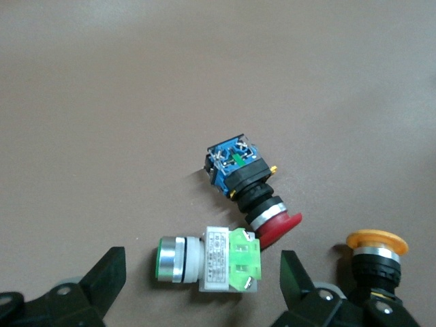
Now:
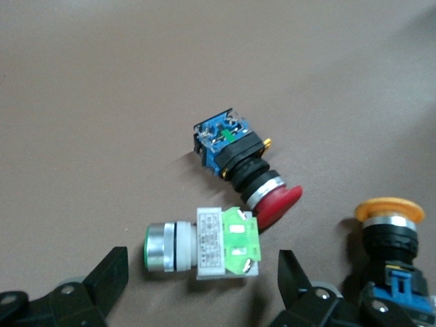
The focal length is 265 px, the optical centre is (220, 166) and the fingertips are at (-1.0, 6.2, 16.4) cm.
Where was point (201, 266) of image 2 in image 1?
[208, 281]
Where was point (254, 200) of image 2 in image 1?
[258, 223]
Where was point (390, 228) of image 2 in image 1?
[377, 259]
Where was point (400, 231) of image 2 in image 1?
[386, 262]
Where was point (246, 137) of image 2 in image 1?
[255, 163]
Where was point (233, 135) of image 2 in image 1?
[243, 160]
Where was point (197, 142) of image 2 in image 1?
[208, 162]
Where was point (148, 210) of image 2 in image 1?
[159, 221]
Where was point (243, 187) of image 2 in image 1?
[248, 209]
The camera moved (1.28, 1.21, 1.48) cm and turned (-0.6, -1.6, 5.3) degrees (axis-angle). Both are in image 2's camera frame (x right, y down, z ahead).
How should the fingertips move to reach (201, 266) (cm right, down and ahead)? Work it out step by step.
Match in image 1: (208, 281)
Lens distortion: small
Without the rotation = (208, 281) rotated by (0.6, 1.6, -5.3) degrees = (226, 278)
Disparity in x = 226 − 201 = 25 px
Pixels from centre = 226 − 220 = 6 px
Depth = (focal length × move right − pixels from centre × move ahead) ÷ disparity = (265 × 1.28 − 6 × 1.48) ÷ 25 = (339.2 − 8.88) ÷ 25 = 330.32 ÷ 25 = 13.2 cm
Right of the camera = (x − centre x) × depth ÷ focal length = (201 − 220) × 13.2 ÷ 265 = -0.9 cm
Down from the camera = (y − centre y) × depth ÷ focal length = (266 − 166) × 13.2 ÷ 265 = 5.0 cm
Offset = (right, down, depth) − fingertips = (-0.9, 5.0, 13.2) − (-1.0, 6.2, 16.4) = (0.1, -1.2, -3.2) cm
If I closed now, would that point be between the fingertips? maybe
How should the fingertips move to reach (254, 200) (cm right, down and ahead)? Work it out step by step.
Match in image 1: (258, 223)
Lens distortion: small
Without the rotation = (258, 223) rotated by (0.6, 1.6, -5.3) degrees = (270, 216)
Disparity in x = 270 − 254 = 16 px
Pixels from centre = 270 − 220 = 50 px
Depth = (focal length × move right − pixels from centre × move ahead) ÷ disparity = (265 × 1.28 − 50 × 1.48) ÷ 16 = (339.2 − 74) ÷ 16 = 265.2 ÷ 16 = 16.6 cm
Right of the camera = (x − centre x) × depth ÷ focal length = (254 − 220) × 16.6 ÷ 265 = 2.1 cm
Down from the camera = (y − centre y) × depth ÷ focal length = (200 − 166) × 16.6 ÷ 265 = 2.1 cm
Offset = (right, down, depth) − fingertips = (2.1, 2.1, 16.6) − (-1.0, 6.2, 16.4) = (3.1, -4.1, 0.2) cm
If I closed now, would that point be between the fingertips? no
